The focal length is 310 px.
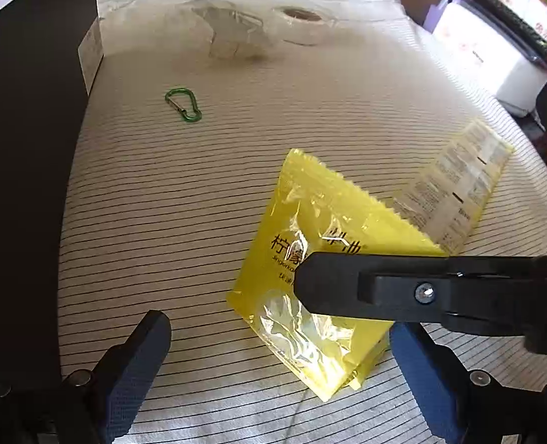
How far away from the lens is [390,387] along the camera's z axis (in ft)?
0.425

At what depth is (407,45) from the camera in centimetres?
37.5

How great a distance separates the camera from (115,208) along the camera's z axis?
16.3 cm

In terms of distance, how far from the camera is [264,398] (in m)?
0.121

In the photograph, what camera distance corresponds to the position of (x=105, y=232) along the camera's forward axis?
154 millimetres

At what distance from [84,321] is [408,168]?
0.234 meters

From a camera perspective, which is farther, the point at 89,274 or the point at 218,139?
the point at 218,139

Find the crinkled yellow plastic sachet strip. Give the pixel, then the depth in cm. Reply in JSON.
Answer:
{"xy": [312, 228], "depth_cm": 10.1}

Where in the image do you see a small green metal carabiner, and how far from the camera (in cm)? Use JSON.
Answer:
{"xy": [183, 105], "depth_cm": 22.0}

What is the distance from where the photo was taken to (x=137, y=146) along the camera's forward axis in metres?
0.191

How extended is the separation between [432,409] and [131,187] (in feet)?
0.605

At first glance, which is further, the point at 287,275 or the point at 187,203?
the point at 187,203

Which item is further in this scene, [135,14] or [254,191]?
[135,14]

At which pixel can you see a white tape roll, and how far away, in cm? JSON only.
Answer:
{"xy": [302, 21], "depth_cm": 29.1}

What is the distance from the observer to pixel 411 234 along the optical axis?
8.3 centimetres

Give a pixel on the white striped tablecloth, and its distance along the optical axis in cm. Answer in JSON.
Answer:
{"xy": [332, 118], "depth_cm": 23.5}

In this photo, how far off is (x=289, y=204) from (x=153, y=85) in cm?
19.9

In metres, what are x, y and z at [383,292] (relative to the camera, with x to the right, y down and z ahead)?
(0.027, 0.017, 0.070)

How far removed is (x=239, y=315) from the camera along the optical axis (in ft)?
0.435

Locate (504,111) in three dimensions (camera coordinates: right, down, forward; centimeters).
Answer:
(28.2, -13.8, 28.3)

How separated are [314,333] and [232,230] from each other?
80 mm
